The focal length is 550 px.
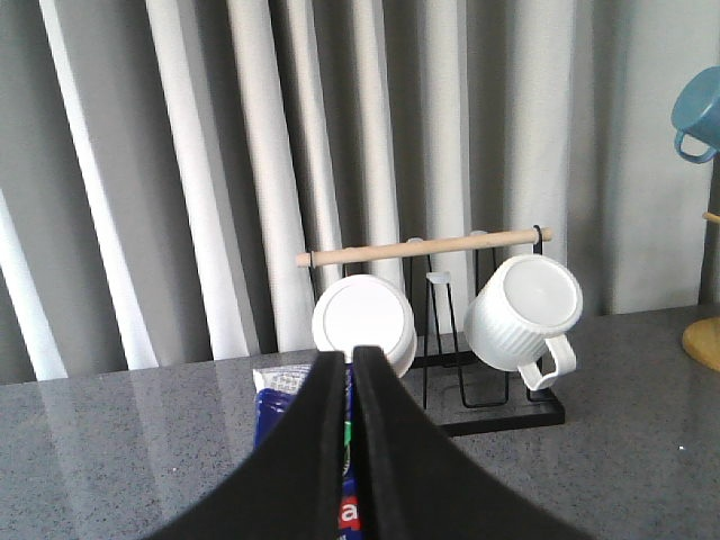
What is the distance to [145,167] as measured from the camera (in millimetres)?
640

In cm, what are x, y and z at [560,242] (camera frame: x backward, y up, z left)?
(-66.9, 0.3, -24.2)

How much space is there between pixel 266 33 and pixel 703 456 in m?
0.565

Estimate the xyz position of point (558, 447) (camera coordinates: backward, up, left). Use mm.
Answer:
(-502, -182, -178)

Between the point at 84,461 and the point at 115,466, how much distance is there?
0.036 metres

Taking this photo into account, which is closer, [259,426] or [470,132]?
[259,426]

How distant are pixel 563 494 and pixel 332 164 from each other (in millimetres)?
393

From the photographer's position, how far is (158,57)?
0.583m

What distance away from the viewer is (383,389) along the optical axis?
92 millimetres

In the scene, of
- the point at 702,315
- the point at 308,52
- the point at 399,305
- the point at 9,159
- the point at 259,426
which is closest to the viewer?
the point at 259,426

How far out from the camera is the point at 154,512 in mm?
478

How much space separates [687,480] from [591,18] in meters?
0.468

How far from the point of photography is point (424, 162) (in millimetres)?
638

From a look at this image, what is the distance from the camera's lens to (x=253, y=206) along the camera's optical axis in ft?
2.202

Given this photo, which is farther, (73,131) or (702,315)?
(702,315)

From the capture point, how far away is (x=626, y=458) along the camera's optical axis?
484 mm

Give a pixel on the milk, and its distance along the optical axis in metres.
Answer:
[272, 403], 0.261 metres

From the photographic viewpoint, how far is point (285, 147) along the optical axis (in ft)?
1.992
